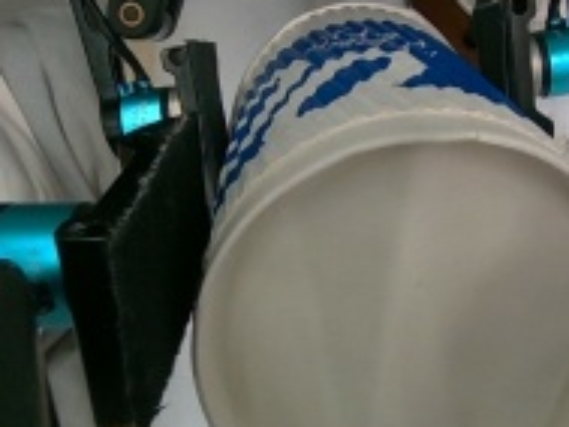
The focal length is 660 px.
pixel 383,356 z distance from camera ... 8.2 centimetres
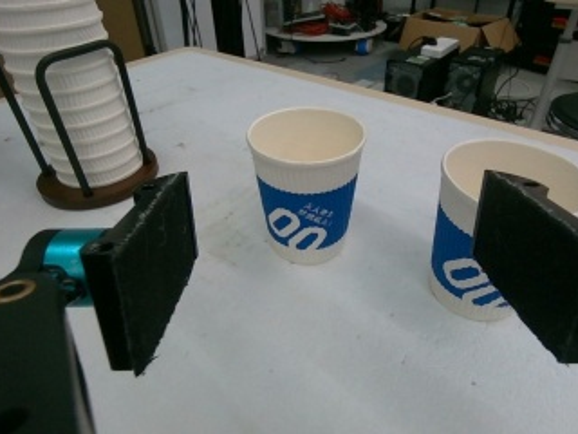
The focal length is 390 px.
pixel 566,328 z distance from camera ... 7.4 centimetres
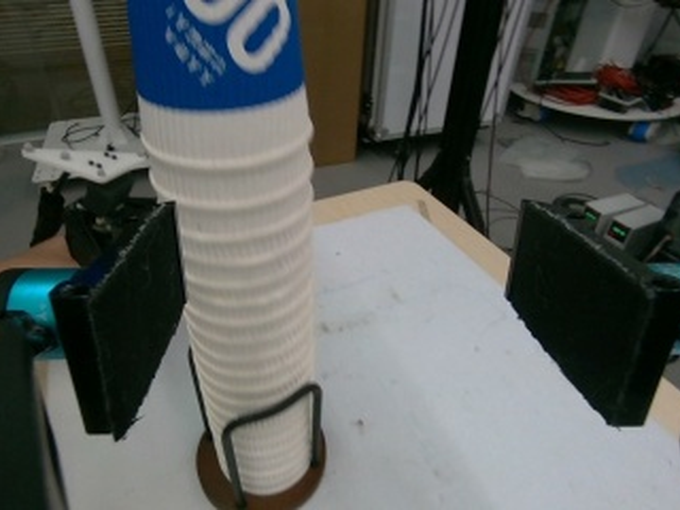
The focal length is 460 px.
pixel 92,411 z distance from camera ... 7.3 centimetres
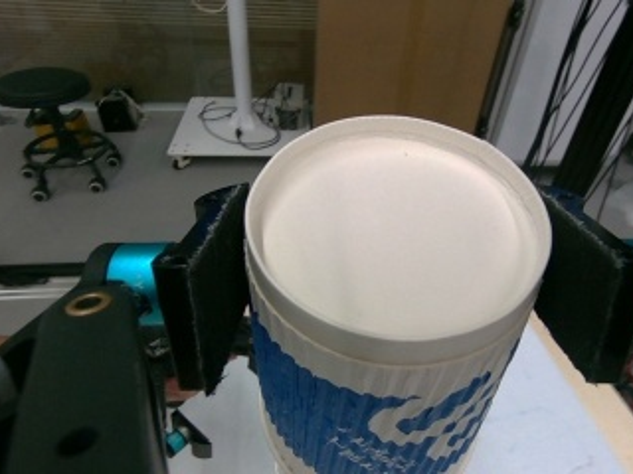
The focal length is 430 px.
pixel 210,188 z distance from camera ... 193.7 centimetres
